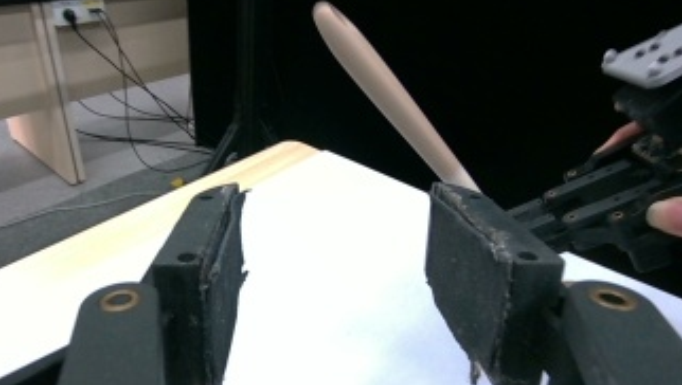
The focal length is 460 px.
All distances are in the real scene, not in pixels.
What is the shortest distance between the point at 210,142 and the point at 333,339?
1.394 m

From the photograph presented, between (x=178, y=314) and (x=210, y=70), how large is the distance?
1541 millimetres

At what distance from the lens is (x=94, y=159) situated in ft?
6.008

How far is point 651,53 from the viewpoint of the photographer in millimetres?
248

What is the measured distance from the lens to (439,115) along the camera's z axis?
123.3cm

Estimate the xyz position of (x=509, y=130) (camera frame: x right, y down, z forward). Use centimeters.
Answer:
(39.9, -15.0, 113.6)

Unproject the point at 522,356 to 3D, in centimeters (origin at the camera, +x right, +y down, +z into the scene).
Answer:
(3.0, 2.8, 8.1)

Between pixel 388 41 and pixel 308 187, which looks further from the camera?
pixel 388 41

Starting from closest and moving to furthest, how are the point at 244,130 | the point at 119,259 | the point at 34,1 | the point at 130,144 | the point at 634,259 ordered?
the point at 634,259
the point at 119,259
the point at 34,1
the point at 244,130
the point at 130,144

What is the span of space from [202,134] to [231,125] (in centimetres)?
15.1

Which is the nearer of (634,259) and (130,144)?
(634,259)

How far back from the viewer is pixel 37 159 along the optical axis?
1810mm

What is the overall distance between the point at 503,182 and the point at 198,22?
100.7cm

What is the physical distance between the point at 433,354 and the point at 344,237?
0.542 ft

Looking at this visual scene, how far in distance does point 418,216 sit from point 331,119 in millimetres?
935

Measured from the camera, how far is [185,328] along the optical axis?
73mm

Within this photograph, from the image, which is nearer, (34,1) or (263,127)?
(34,1)

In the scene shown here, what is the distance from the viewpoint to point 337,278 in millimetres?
460

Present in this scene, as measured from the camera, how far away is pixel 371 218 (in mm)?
550

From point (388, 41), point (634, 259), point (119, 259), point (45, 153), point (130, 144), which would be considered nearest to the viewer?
point (634, 259)

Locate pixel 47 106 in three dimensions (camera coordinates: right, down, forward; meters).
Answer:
(-1.004, -0.294, 1.477)

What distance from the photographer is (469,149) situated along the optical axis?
3.987 feet

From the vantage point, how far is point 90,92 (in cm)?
156.8
